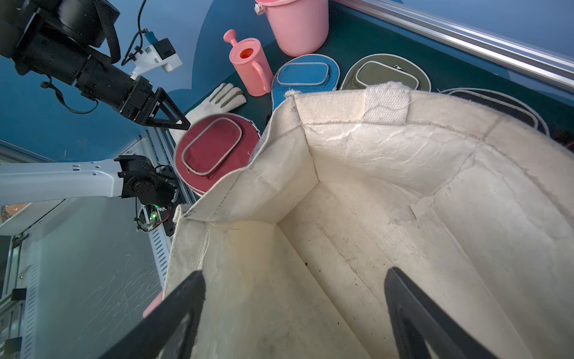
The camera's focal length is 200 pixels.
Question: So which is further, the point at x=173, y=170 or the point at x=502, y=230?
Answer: the point at x=173, y=170

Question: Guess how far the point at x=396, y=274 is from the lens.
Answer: 8.1 centimeters

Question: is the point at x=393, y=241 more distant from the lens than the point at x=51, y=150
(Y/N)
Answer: N

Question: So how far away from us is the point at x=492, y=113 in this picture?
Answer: 13.5 centimeters

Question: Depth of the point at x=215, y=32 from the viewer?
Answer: 65.5 centimeters

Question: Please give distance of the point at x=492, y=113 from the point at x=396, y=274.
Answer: 13.2 centimeters

